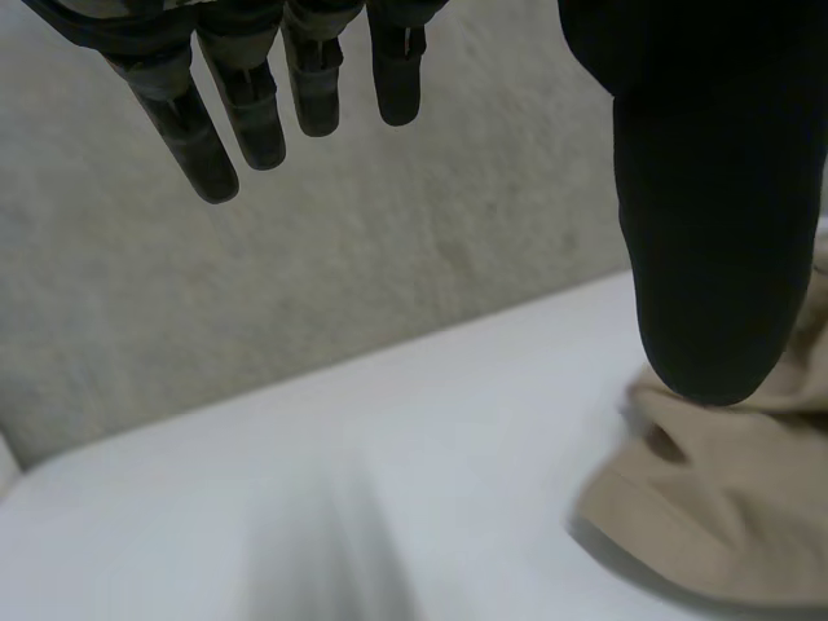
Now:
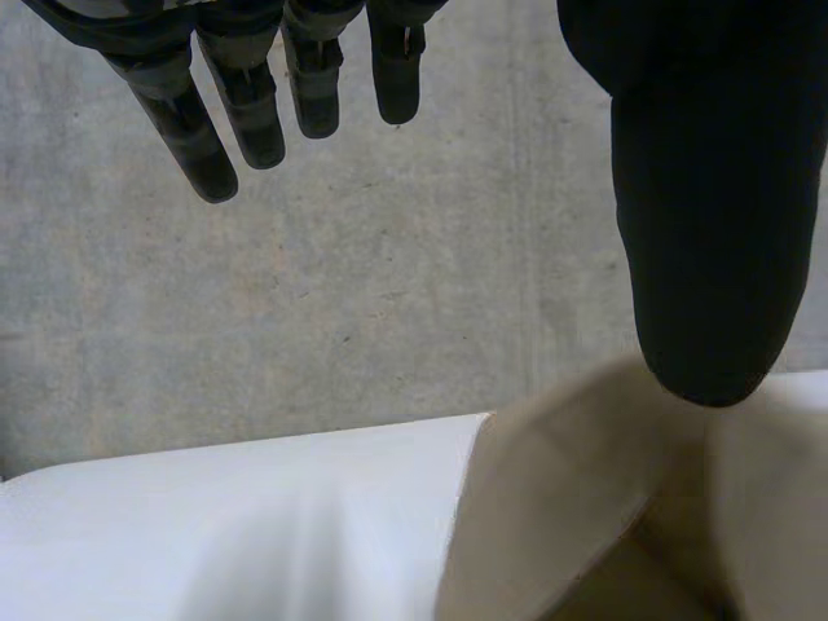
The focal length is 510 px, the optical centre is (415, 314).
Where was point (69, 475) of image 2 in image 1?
[80, 457]
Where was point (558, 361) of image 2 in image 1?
[460, 290]
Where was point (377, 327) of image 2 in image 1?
[306, 291]
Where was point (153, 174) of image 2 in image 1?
[83, 197]
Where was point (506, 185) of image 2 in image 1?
[392, 153]
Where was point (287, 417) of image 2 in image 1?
[248, 376]
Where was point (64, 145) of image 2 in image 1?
out of view
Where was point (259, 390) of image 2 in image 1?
[220, 359]
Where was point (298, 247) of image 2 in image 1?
[226, 237]
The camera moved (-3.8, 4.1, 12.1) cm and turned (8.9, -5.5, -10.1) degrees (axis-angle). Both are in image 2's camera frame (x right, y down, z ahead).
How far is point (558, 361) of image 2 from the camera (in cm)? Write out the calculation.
Match in image 1: (460, 290)
Lens distortion: small
Without the rotation = (460, 290) rotated by (-8.9, 5.5, 10.1) degrees = (507, 382)
Disparity in x = 507 − 558 = -51 px
Pixels from centre = 507 − 415 = 92 px
Depth = (focal length × move right − pixels from centre × move ahead) / disparity = (510 × (-3.8) − 92 × 12.1) / (-51) = (-1938 − 1113.2) / (-51) = -3051.2 / (-51) = 59.8 cm
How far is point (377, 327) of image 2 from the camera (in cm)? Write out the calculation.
Match in image 1: (306, 291)
Lens distortion: small
Without the rotation = (306, 291) rotated by (-8.9, 5.5, 10.1) degrees = (355, 356)
Disparity in y = 356 − 327 = 29 px
Pixels from centre = 356 − 314 = 42 px
Depth = (focal length × move down − pixels from centre × move ahead) / disparity = (510 × 4.1 − 42 × 12.1) / 29 = (2091 − 508.2) / 29 = 1582.8 / 29 = 54.6 cm
